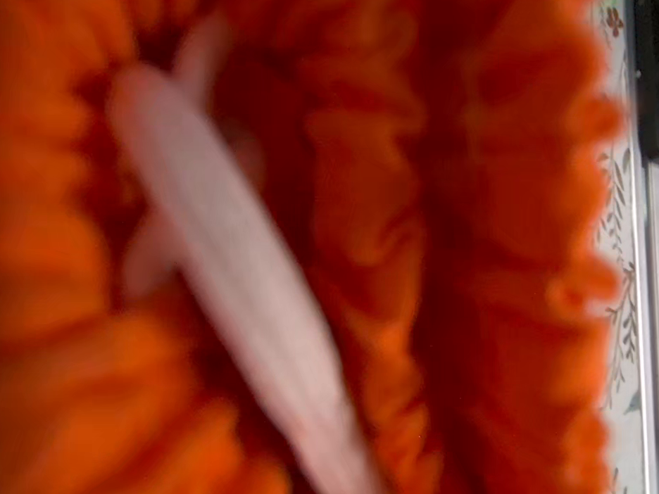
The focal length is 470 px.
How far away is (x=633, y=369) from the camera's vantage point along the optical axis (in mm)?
205

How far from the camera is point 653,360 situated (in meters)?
0.214

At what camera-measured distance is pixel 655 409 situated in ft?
0.690

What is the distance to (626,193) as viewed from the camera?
0.718ft

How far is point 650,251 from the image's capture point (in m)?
0.221
